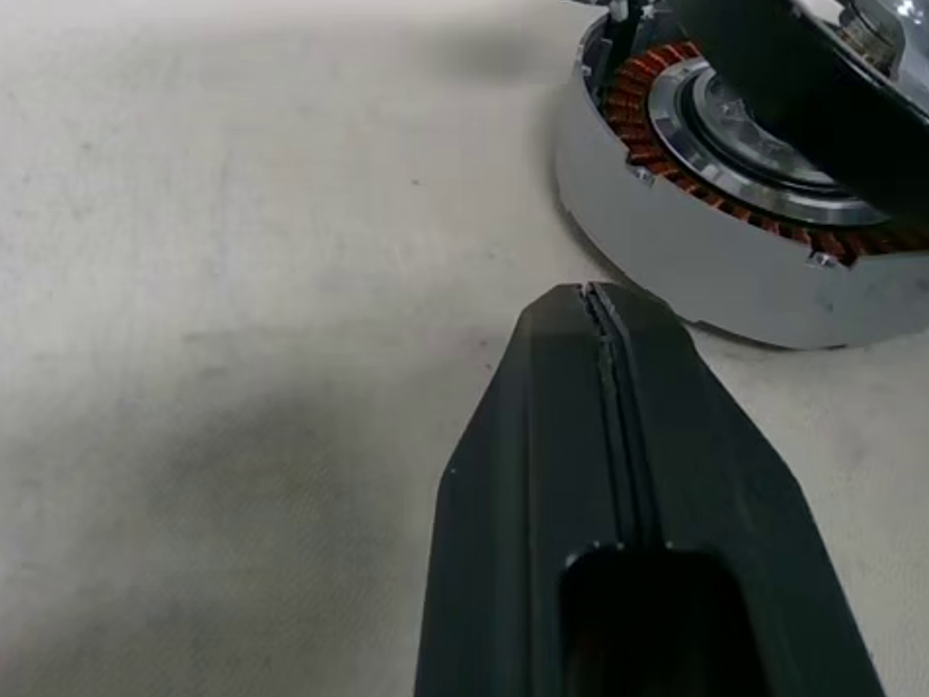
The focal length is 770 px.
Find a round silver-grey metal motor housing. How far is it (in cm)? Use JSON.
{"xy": [730, 276], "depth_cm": 13.3}
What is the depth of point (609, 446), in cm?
6.4
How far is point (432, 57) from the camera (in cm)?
20.1
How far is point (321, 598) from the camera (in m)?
0.10
